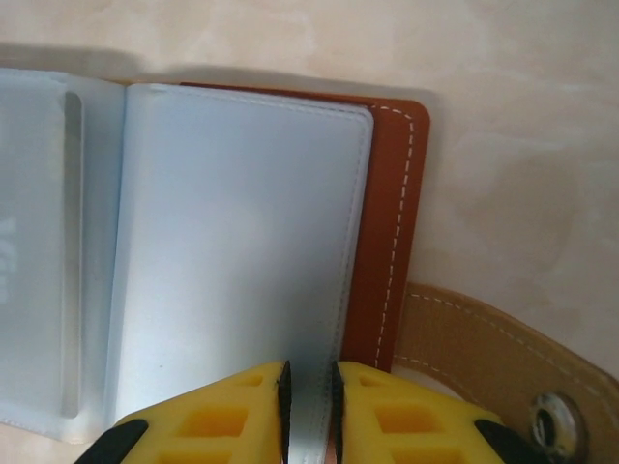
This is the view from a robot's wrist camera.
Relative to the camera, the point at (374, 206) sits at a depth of 0.084 meters.
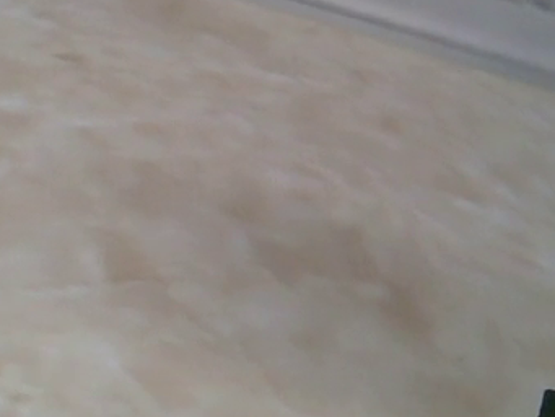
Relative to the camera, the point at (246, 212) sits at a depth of 0.391 meters.
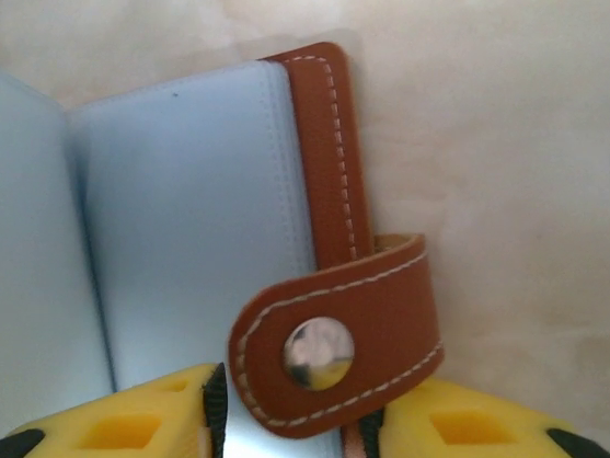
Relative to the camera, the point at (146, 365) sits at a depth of 0.103 meters.
